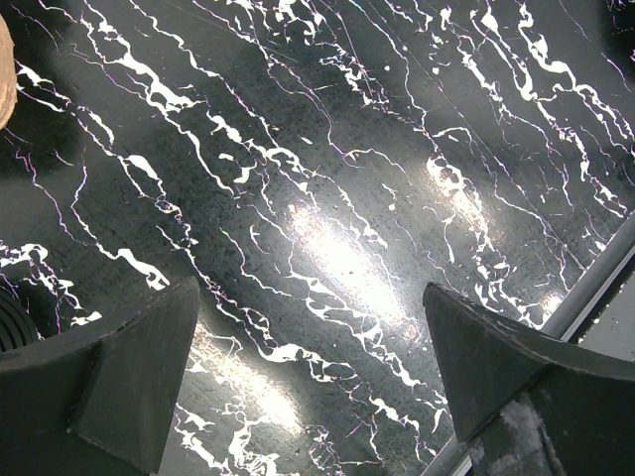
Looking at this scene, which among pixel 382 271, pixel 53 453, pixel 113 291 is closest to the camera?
pixel 53 453

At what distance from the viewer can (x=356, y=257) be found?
0.34 metres

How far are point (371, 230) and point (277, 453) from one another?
0.21 metres

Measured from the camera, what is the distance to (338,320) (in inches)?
13.24

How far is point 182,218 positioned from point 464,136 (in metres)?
0.27

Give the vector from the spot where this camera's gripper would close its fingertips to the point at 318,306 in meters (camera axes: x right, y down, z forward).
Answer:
(0.002, 0.037, 0.183)

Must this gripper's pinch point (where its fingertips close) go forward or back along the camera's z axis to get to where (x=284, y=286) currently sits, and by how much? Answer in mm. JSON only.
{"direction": "forward", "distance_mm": 177}

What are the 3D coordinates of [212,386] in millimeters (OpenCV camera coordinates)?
(-86, 117, 312)

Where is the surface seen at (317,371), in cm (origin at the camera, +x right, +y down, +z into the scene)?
(-0.1, 11.1, 33.2)

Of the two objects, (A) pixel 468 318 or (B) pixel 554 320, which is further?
(B) pixel 554 320

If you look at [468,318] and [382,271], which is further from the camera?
[382,271]

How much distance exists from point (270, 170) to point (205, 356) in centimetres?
16.1

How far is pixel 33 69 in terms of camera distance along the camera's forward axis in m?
0.28

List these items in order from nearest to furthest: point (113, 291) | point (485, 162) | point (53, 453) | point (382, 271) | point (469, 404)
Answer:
point (53, 453) < point (469, 404) < point (113, 291) < point (382, 271) < point (485, 162)

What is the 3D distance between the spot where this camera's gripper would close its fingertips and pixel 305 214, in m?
0.19

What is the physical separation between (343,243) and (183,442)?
20.8 centimetres

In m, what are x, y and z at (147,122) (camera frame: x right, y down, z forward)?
(-0.135, -0.094, 0.302)

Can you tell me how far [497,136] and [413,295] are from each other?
17.7 centimetres

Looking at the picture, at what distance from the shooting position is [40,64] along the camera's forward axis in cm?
28.6

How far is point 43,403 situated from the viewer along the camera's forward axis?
64 millimetres

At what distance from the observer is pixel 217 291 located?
314 millimetres

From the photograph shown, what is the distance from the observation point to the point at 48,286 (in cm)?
28.5

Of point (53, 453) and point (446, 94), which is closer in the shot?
point (53, 453)

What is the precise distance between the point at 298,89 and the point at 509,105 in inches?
8.32

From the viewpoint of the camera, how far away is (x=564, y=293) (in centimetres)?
39.1

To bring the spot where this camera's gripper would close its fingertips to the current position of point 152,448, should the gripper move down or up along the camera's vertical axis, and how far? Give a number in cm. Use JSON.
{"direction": "down", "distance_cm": 3.9}

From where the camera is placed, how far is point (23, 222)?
0.28m
